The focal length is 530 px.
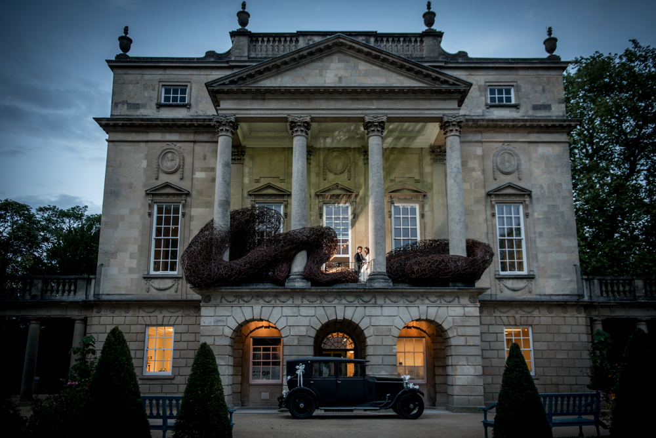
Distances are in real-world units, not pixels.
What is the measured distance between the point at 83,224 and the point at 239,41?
69.4 ft

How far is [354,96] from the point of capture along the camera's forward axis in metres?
23.9

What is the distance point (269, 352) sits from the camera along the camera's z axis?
80.8 ft

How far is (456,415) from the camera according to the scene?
19.8 metres

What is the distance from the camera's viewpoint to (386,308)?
2161 cm

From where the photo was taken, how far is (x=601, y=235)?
29594 mm

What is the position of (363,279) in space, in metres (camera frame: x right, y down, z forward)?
(1.55, 2.67, 23.50)

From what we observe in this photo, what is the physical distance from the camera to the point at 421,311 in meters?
21.7

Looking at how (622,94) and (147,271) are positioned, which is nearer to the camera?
(147,271)

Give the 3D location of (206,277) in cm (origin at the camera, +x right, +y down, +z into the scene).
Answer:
(-479, 230, 2109)

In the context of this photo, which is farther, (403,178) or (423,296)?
(403,178)

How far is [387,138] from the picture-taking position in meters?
27.0

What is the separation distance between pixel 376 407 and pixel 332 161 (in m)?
13.3

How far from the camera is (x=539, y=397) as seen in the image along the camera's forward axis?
38.2 feet

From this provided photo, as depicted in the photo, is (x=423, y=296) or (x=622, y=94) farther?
(x=622, y=94)

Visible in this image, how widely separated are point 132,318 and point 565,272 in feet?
66.3

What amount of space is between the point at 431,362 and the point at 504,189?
9017mm

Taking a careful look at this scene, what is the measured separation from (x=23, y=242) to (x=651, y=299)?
120 feet

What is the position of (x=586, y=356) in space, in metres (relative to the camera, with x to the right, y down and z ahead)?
(11.77, 6.27, 24.33)

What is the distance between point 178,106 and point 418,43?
41.4 ft

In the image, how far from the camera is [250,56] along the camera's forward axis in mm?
27188
